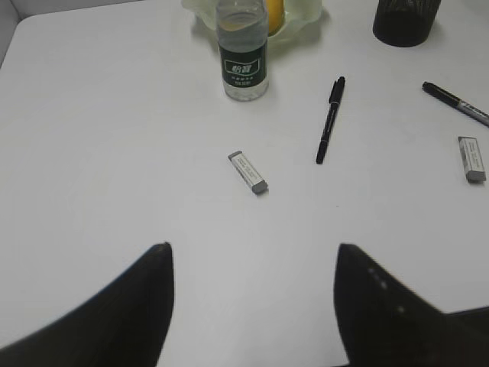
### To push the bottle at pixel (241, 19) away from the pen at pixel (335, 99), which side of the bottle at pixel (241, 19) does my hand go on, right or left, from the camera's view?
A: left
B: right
B

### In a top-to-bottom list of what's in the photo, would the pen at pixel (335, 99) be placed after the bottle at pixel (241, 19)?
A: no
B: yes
B

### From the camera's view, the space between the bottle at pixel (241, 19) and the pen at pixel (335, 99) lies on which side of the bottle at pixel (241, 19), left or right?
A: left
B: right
B

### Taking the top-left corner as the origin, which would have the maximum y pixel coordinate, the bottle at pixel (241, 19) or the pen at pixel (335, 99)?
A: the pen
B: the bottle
A

